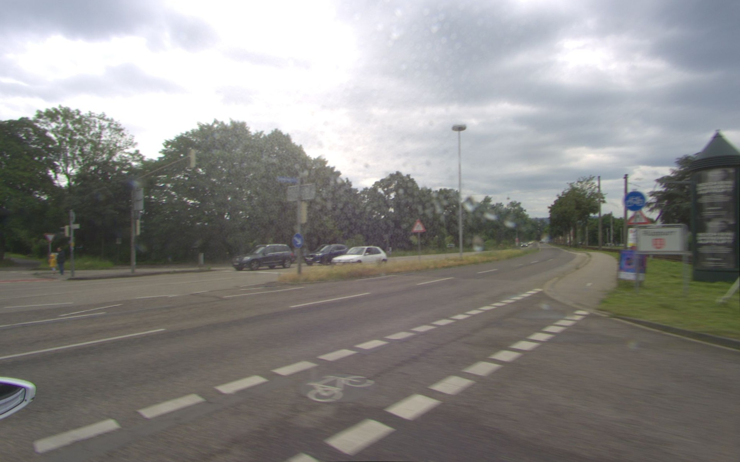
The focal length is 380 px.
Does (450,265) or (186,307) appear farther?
(450,265)

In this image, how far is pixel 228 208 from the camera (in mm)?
35884

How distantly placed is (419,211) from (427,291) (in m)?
51.6

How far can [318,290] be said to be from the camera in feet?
38.3

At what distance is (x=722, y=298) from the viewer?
340 inches

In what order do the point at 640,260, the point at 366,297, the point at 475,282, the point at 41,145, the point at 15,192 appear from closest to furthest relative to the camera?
the point at 366,297 < the point at 640,260 < the point at 475,282 < the point at 15,192 < the point at 41,145

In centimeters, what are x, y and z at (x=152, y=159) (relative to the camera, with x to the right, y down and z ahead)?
(-2063, -718, 3571)

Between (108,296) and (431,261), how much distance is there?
16417mm

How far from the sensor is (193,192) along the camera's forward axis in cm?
3353

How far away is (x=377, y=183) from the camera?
64537 millimetres

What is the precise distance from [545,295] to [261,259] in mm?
19137

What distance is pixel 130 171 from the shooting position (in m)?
38.5

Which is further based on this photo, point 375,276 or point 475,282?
point 375,276

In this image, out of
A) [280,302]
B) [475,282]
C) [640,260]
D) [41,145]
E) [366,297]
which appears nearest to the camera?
[280,302]

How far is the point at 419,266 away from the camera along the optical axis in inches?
827

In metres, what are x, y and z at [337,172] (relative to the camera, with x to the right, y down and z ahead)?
(-4.29, -8.18, 48.77)

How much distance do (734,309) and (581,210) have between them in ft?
223

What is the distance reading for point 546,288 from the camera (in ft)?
38.7

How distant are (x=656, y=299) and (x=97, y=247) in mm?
45475

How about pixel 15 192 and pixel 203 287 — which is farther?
pixel 15 192

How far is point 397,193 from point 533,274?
44149mm

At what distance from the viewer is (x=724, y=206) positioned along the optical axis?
1324 centimetres

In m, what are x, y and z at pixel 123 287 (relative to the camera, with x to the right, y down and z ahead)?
(-8.82, 1.68, 13.49)
